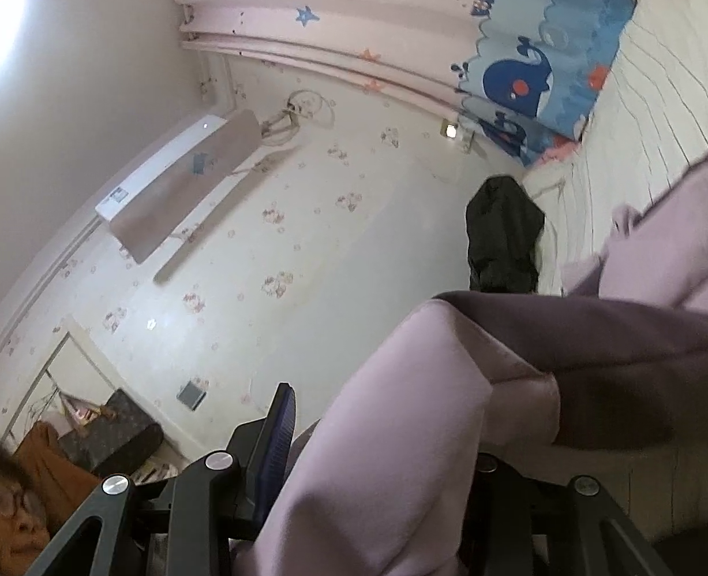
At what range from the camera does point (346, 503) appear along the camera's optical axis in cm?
6.7

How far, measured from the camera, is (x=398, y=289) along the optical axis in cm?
140.3

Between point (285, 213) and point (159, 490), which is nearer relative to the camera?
point (159, 490)

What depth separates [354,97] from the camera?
5.143ft

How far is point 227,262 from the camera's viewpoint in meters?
1.50

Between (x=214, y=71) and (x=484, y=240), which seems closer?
(x=484, y=240)

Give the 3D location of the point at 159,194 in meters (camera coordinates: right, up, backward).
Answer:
(-0.891, 0.441, -1.424)

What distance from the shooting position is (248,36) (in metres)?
1.41

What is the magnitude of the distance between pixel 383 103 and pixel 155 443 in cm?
172.9

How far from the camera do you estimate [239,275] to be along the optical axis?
146.2cm

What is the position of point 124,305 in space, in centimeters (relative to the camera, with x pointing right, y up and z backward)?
(-105.9, -6.9, -139.9)

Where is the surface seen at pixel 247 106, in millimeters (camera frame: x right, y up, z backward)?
(-664, 1161, -1976)

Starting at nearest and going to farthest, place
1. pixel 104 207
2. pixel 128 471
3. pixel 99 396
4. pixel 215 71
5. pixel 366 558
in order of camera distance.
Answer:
pixel 366 558, pixel 128 471, pixel 99 396, pixel 104 207, pixel 215 71

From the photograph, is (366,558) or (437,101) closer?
(366,558)

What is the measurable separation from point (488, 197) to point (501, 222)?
0.18m

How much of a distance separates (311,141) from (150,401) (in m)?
1.52

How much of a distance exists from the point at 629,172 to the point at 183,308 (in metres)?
1.60

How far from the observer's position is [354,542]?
0.06 metres

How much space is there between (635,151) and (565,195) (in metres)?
0.39

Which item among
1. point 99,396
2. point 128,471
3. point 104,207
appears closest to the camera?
point 128,471

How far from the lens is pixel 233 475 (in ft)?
0.25

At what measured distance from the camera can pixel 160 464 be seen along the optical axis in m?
1.05

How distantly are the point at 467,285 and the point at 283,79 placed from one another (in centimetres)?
143.9
